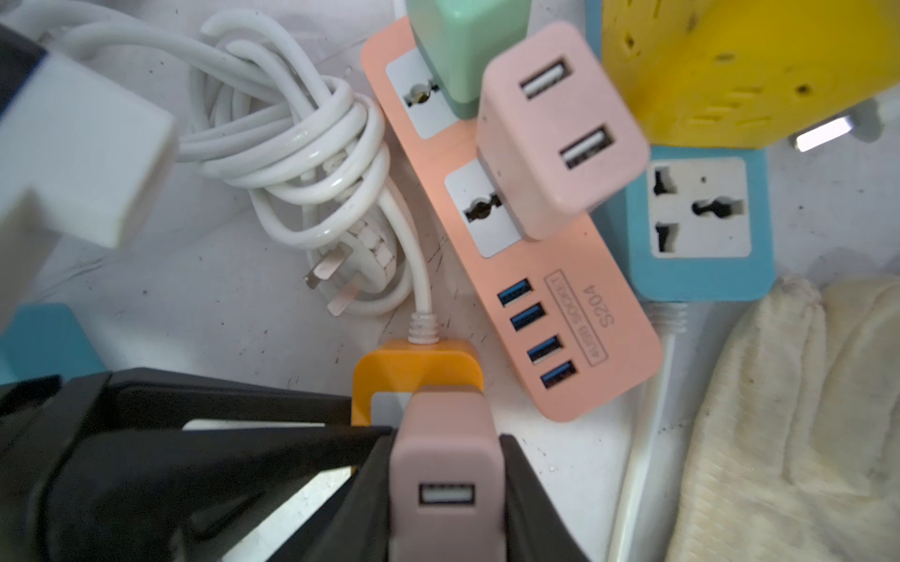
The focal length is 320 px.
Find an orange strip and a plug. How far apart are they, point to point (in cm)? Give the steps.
Orange strip: at (416, 370), depth: about 11.6 cm
Plug: at (446, 490), depth: about 6.9 cm
Gap in the image plane: about 1.6 cm
Depth gap = 11.6 - 6.9 = 4.7 cm
Distance = sqrt(gap in the image plane^2 + depth gap^2) = sqrt(1.6^2 + 4.7^2) = 5.0 cm
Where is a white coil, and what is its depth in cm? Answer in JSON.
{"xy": [303, 136], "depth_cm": 11.4}
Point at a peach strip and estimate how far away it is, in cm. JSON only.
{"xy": [511, 292], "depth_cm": 12.0}
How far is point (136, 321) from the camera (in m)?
0.161
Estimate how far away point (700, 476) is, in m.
0.126
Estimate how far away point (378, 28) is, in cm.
16.2
